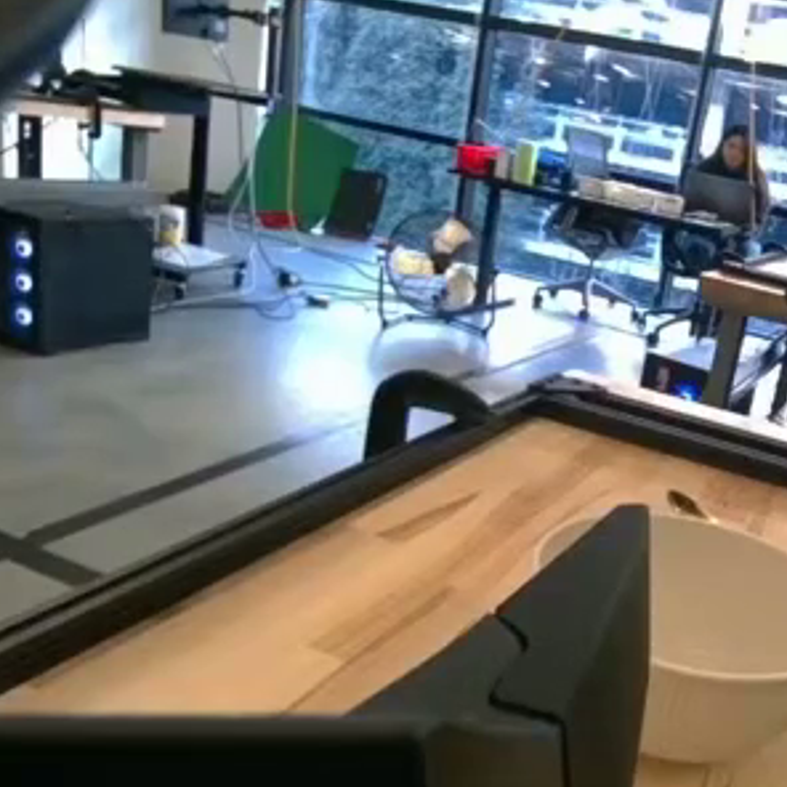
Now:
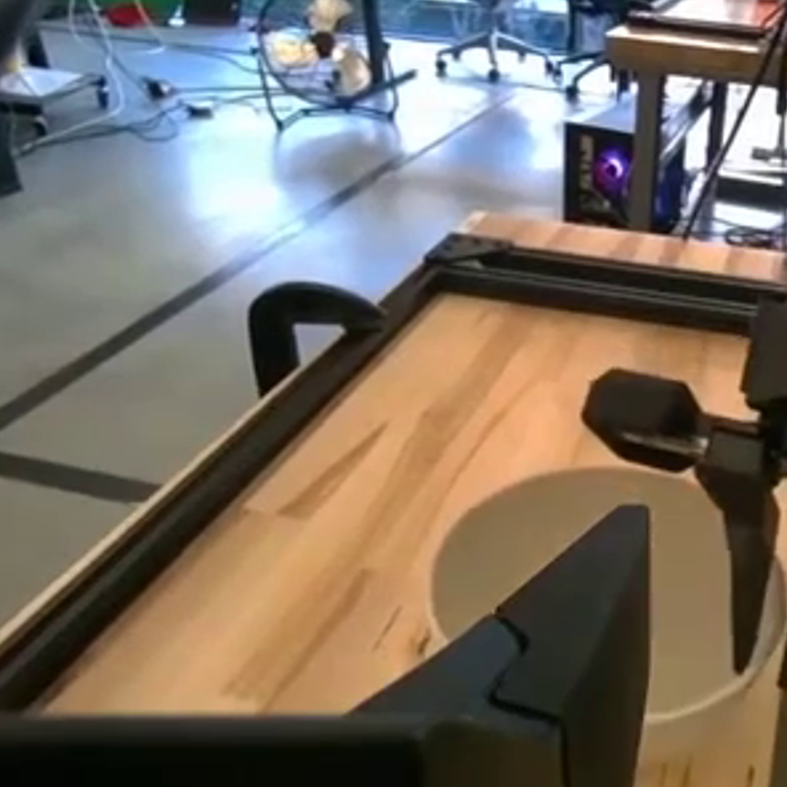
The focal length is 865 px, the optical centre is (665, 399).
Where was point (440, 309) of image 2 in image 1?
[533, 427]
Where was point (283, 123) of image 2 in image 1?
[387, 323]
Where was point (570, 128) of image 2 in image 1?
[650, 359]
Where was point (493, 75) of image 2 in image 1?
[583, 314]
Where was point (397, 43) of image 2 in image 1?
[503, 275]
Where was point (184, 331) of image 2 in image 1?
[248, 483]
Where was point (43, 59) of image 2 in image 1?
[199, 240]
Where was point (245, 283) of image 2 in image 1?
[322, 449]
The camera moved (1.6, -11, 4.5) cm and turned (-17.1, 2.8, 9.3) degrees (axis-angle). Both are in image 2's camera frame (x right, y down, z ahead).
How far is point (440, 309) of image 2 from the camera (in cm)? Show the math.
In image 1: (533, 427)
Lens distortion: small
With the camera's turn undone = (533, 427) rotated by (17.1, -2.8, -9.3) degrees = (469, 189)
Parallax in y = 189 − 309 = -120 px
Pixels from centre = 189 − 399 = -210 px
Depth = (focal length × move down − pixels from centre × move ahead) / parallax = (865 × (-11) − (-210) × 4.5) / (-120) = (-9515 − (-945)) / (-120) = -8570 / (-120) = 71.4 cm
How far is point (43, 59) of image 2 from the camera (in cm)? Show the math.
In image 1: (199, 240)
Lens distortion: too large to triangulate
Estimated depth ≈ 430.7 cm
